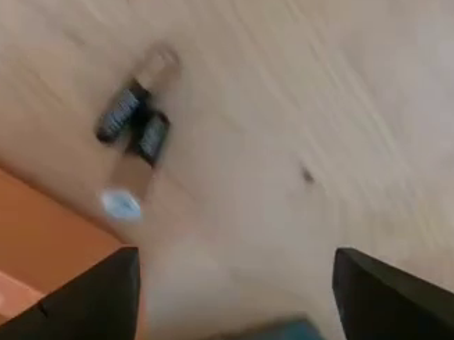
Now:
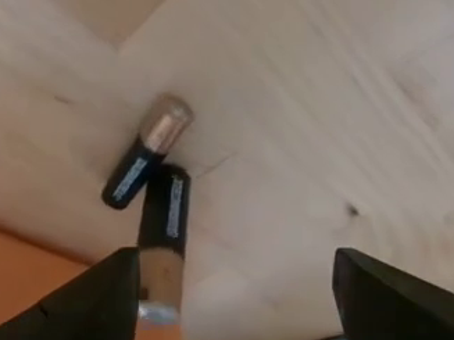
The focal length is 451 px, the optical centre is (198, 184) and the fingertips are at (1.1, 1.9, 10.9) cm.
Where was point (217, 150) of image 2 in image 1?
[196, 100]
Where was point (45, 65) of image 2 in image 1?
[69, 6]
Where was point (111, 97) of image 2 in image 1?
[116, 40]
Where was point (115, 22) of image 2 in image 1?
out of view
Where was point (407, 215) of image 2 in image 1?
[355, 186]
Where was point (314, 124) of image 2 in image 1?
[279, 84]
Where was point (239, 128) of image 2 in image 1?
[217, 80]
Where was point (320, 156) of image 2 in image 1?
[282, 116]
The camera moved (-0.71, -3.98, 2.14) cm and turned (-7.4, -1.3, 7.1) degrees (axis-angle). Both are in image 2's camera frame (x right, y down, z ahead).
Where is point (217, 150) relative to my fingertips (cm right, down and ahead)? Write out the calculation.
Match in image 1: (196, 100)
Lens distortion: small
Without the rotation = (196, 100) rotated by (7.4, 1.3, -7.1) degrees = (192, 38)
Parallax in y = 38 − 150 = -112 px
Pixels from centre = 38 − 184 = -146 px
Depth = (focal length × move down − pixels from centre × move ahead) ÷ parallax = (451 × (-3.98) − (-146) × 2.14) ÷ (-112) = (-1794.98 − (-312.44)) ÷ (-112) = -1482.54 ÷ (-112) = 13.2 cm
Right of the camera = (x − centre x) × depth ÷ focal length = (217 − 198) × 13.2 ÷ 451 = 0.6 cm
Down from the camera = (y − centre y) × depth ÷ focal length = (150 − 184) × 13.2 ÷ 451 = -1.0 cm
Offset = (right, down, depth) − fingertips = (0.6, -1.0, 13.2) − (1.1, 1.9, 10.9) = (-0.5, -2.9, 2.3) cm
Would closing now pinch that exact spot? no
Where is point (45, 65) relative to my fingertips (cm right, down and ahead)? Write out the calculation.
Match in image 1: (69, 6)
Lens distortion: small
Without the rotation = (69, 6) rotated by (7.4, 1.3, -7.1) degrees = (47, -45)
Parallax in y = -45 − 65 = -110 px
Pixels from centre = -45 − 184 = -229 px
Depth = (focal length × move down − pixels from centre × move ahead) ÷ parallax = (451 × (-3.98) − (-229) × 2.14) ÷ (-110) = (-1794.98 − (-490.06)) ÷ (-110) = -1304.92 ÷ (-110) = 11.9 cm
Right of the camera = (x − centre x) × depth ÷ focal length = (45 − 198) × 11.9 ÷ 451 = -4.0 cm
Down from the camera = (y − centre y) × depth ÷ focal length = (65 − 184) × 11.9 ÷ 451 = -3.1 cm
Offset = (right, down, depth) − fingertips = (-4.0, -3.1, 11.9) − (1.1, 1.9, 10.9) = (-5.1, -5.0, 1.0) cm
Would closing now pinch that exact spot? no
